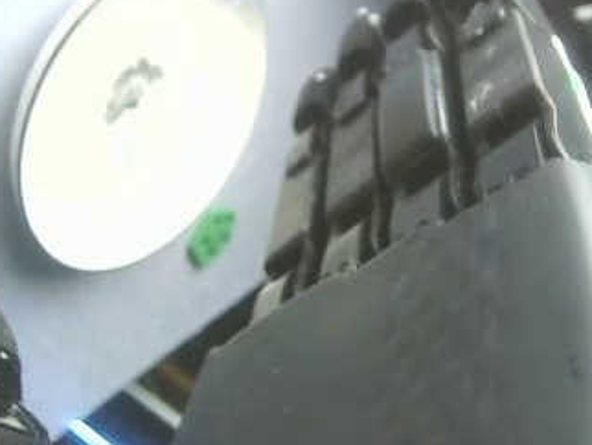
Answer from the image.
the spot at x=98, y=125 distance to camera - 32.1 centimeters
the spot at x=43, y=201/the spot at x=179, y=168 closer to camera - the spot at x=43, y=201
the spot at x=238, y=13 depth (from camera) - 34.4 centimeters
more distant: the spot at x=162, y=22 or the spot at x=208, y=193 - the spot at x=208, y=193
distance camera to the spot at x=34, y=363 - 37.7 centimeters
